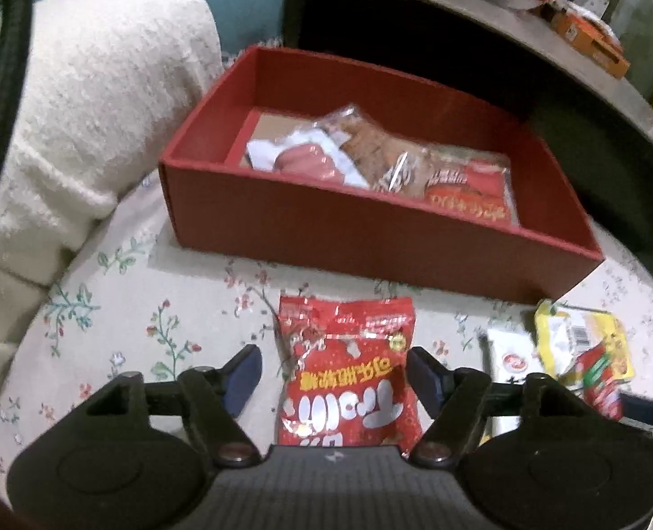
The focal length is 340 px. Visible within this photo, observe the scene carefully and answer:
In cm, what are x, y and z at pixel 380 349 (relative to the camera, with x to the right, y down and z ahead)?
(2.8, 4.3, 16.8)

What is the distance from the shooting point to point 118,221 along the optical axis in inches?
7.57

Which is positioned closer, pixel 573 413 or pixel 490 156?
pixel 573 413

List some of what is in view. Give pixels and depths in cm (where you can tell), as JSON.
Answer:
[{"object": "cream fleece blanket", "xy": [83, 96], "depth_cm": 12.6}, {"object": "floral-print cloth", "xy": [120, 322], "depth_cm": 17.0}, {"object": "orange box", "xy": [592, 43]}, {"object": "curved grey counter", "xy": [488, 11], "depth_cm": 27.7}]

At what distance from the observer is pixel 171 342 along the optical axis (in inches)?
6.72

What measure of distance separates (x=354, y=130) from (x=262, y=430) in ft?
0.758

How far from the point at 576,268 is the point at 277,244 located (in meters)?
0.199

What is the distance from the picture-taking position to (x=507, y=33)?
213mm

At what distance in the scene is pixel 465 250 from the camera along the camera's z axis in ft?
0.594

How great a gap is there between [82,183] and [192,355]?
0.117m

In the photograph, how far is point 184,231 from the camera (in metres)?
0.187

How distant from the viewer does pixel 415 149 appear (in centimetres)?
30.3

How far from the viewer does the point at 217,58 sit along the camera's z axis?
8.32 inches

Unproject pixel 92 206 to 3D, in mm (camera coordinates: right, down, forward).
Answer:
(-138, -36, 161)

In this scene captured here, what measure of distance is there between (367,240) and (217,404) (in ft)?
0.410

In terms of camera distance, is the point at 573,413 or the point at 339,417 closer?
the point at 573,413

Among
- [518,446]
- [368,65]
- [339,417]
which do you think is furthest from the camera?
[368,65]

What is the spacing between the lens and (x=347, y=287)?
0.677 feet
